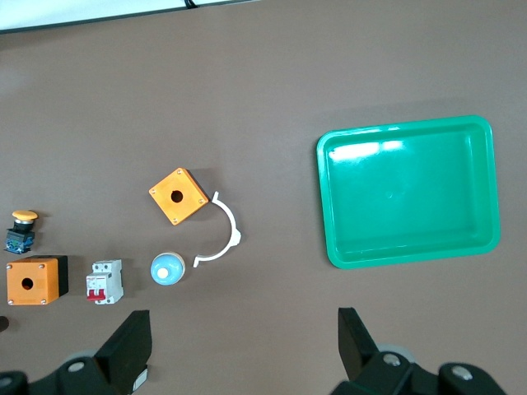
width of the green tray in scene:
32.9 centimeters
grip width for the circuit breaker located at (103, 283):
6.2 centimeters
